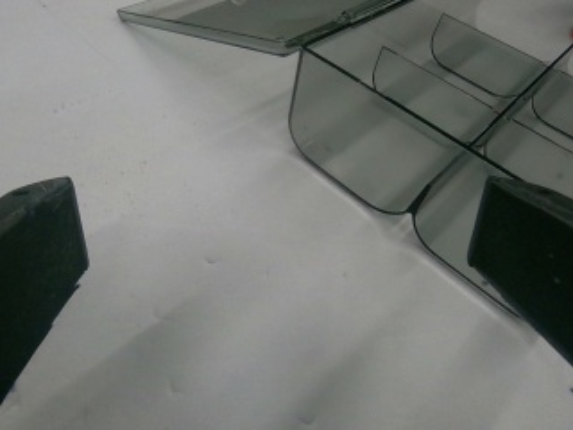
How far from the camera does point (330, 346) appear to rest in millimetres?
118

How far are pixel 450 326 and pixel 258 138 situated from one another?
102 millimetres

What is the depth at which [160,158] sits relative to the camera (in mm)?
150

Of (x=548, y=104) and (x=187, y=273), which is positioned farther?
(x=548, y=104)

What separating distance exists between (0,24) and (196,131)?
12.5 cm

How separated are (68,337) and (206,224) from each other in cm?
5.5

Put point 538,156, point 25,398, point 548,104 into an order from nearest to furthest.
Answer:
point 25,398 < point 538,156 < point 548,104

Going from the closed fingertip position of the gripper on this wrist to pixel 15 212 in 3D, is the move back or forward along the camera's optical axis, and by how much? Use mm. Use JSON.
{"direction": "back", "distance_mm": 51}

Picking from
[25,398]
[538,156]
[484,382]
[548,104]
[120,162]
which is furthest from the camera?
[548,104]

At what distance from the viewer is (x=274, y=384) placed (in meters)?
0.108

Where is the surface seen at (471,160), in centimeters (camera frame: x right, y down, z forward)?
(5.4, -1.6, 11.8)

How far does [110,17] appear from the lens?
205 mm

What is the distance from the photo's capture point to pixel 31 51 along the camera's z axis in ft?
0.579

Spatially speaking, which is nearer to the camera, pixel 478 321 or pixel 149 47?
pixel 478 321

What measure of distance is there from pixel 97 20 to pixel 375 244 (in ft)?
0.611

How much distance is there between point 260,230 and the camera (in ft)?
0.454

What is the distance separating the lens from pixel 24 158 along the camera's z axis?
0.138 metres

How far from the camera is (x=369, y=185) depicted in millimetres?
149

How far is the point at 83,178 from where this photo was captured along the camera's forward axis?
0.138 meters

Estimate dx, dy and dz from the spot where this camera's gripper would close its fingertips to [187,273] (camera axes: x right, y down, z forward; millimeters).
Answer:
(-29, 23, 15)

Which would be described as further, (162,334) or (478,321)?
(478,321)

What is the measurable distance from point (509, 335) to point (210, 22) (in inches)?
8.17

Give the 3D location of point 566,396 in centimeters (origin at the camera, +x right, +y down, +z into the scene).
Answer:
(8.4, 5.5, 12.3)

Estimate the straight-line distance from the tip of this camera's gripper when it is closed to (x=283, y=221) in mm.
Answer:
36

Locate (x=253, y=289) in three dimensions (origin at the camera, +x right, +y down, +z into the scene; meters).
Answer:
(-0.011, 0.024, 0.124)

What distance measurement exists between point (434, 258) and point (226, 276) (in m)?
0.075

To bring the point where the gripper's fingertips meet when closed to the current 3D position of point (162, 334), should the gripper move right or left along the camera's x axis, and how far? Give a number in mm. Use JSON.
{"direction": "left", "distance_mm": 33}
